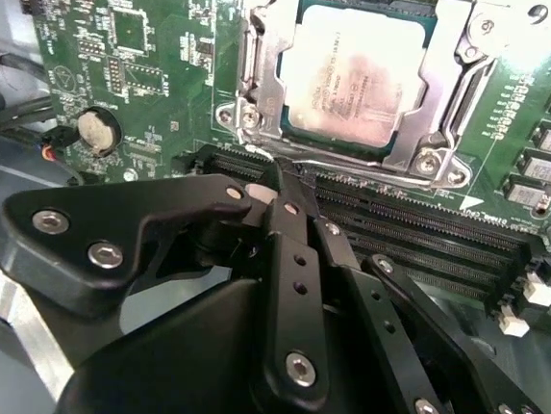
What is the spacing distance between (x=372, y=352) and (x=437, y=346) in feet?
0.101

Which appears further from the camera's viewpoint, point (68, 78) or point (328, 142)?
point (68, 78)

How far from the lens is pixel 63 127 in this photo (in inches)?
7.56

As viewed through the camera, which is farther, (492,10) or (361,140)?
(361,140)

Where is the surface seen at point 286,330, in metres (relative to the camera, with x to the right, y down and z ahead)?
(0.002, 0.022, 0.069)

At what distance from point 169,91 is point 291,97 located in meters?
0.058

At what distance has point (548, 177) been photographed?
0.420 feet

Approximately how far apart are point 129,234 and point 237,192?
0.139 ft

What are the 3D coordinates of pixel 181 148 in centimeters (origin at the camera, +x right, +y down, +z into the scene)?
(-4.4, -2.7, 17.8)

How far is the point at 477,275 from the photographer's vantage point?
0.162 metres

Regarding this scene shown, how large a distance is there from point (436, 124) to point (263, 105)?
0.062 meters

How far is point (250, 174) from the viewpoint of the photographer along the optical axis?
0.170m

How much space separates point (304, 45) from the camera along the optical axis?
12.8 centimetres

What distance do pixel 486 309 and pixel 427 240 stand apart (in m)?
0.041

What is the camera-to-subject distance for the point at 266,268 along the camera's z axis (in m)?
0.089

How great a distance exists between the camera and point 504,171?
0.138m

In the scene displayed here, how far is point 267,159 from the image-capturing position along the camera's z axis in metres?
0.167

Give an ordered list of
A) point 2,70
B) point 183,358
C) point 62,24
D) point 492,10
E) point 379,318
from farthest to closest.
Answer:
point 2,70
point 62,24
point 492,10
point 379,318
point 183,358

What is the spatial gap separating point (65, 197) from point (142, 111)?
0.355 ft

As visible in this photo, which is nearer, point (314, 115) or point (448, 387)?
point (448, 387)

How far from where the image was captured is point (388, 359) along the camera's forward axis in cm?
7.4

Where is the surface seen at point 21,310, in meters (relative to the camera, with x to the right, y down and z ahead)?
(-0.046, 0.019, 0.066)

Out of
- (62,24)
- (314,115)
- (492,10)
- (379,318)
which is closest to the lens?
(379,318)
